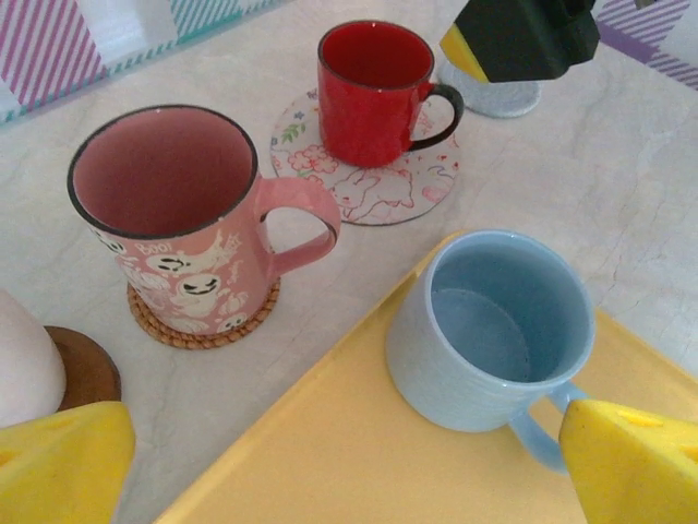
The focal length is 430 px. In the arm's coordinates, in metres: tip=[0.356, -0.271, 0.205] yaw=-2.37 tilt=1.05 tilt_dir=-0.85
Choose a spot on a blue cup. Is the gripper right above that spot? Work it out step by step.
Blue cup: at (491, 328)
Where the gripper would land: (321, 502)
Offset right in the image: about 0.117 m
Offset up in the image: about 0.106 m
Image right, in the arm's axes = (cos(yaw), sin(yaw)) = (cos(-2.37), sin(-2.37)) = (-0.717, -0.697)
Image up, in the arm's axes = (-sin(yaw), cos(yaw)) = (0.697, -0.717)
Move = offset right * image right + offset up * image up = 0.117 * (-0.717, -0.697) + 0.106 * (0.697, -0.717) = (-0.010, -0.158) m
Goal = tip + move = (0.356, -0.271) + (-0.010, -0.158) = (0.346, -0.429) m
Distance to move = sqrt((-0.010)^2 + (-0.158)^2) = 0.158 m
Lined up (within 0.02 m)? 0.158 >= 0.02, so no
